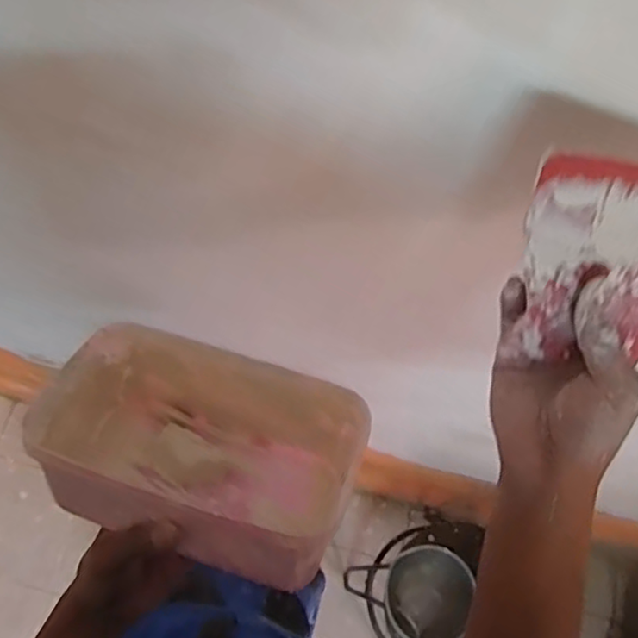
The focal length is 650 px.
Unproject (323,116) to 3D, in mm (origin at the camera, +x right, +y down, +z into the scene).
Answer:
(3, -121, 386)

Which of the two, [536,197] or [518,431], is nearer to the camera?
[536,197]

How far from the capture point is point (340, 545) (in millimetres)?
1810

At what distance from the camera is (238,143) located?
42.9cm

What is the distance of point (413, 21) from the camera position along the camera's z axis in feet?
0.999

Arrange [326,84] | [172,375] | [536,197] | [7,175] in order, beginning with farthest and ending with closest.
[7,175] → [172,375] → [326,84] → [536,197]

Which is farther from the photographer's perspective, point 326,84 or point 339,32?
point 326,84

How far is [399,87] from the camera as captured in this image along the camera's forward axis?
347 millimetres

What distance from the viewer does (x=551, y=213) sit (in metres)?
0.308

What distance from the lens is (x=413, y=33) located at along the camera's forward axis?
1.018ft

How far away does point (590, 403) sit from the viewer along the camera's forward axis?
32.7cm

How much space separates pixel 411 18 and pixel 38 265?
1161mm

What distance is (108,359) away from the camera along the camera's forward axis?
416 mm

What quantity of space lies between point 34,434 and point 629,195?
1.119 feet

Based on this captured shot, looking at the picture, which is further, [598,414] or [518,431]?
[518,431]

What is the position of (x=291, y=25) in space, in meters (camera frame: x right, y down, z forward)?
(-0.014, -0.146, 0.323)

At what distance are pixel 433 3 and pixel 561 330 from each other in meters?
0.174

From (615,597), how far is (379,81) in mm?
1837

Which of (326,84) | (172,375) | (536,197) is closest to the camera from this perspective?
(536,197)

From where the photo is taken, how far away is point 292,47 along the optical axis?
0.340m

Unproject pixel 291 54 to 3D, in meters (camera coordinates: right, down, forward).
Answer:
(-0.014, -0.141, 0.345)

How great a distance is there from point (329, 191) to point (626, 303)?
0.204 m

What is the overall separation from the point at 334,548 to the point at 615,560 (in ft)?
2.557
